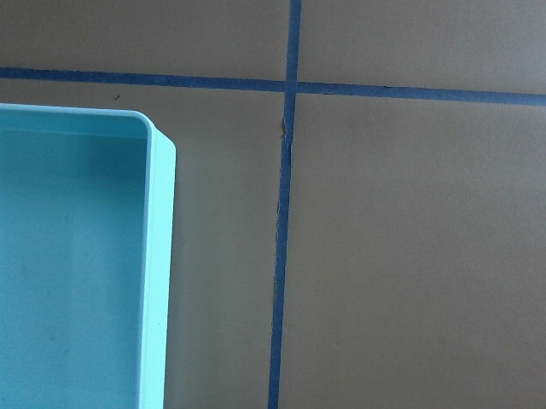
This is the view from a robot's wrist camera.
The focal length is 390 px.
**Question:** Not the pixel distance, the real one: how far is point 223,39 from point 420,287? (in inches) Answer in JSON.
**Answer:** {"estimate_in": 11.8}

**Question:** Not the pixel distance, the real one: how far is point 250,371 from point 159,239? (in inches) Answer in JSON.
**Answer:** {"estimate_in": 6.5}

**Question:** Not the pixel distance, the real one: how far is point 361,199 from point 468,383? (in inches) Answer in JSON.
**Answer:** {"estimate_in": 8.3}

